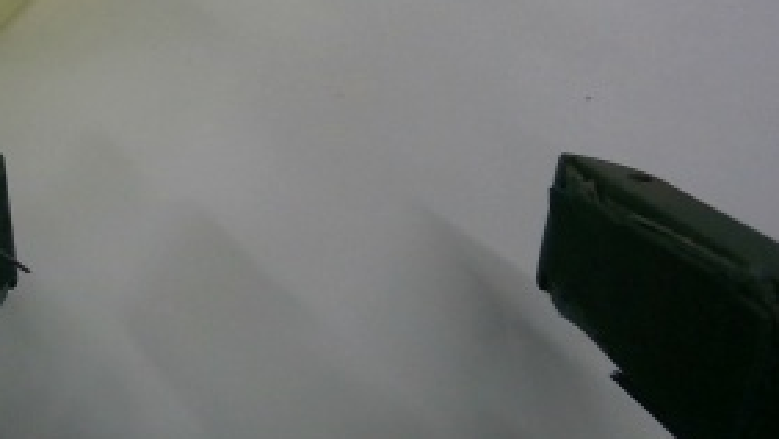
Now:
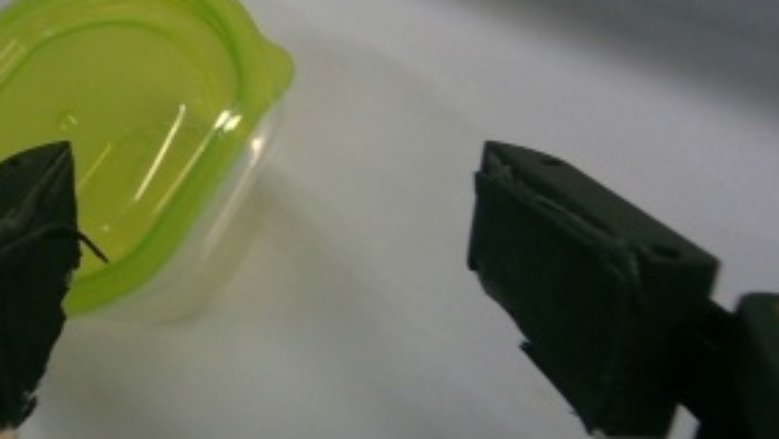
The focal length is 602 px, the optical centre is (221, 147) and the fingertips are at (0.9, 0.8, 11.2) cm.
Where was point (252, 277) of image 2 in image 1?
[49, 9]
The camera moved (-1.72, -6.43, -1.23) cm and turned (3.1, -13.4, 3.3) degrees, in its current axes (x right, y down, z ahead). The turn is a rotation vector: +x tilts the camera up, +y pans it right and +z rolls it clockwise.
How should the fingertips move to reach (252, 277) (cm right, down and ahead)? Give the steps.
Match in image 1: (49, 9)
Lens distortion: small
Corrected for the turn = (49, 9) rotated by (-3.1, 13.4, -3.3) degrees = (189, 53)
Parallax in y = 53 − 277 = -224 px
Pixels from centre = 53 − 147 = -94 px
Depth = (focal length × move down − pixels from centre × move ahead) ÷ parallax = (602 × (-6.43) − (-94) × (-1.23)) ÷ (-224) = (-3870.86 − 115.62) ÷ (-224) = -3986.48 ÷ (-224) = 17.8 cm
Right of the camera = (x − centre x) × depth ÷ focal length = (252 − 221) × 17.8 ÷ 602 = 0.9 cm
Down from the camera = (y − centre y) × depth ÷ focal length = (277 − 147) × 17.8 ÷ 602 = 3.8 cm
Offset = (right, down, depth) − fingertips = (0.9, 3.8, 17.8) − (0.9, 0.8, 11.2) = (0.0, 3.0, 6.6) cm
Between the fingers? no
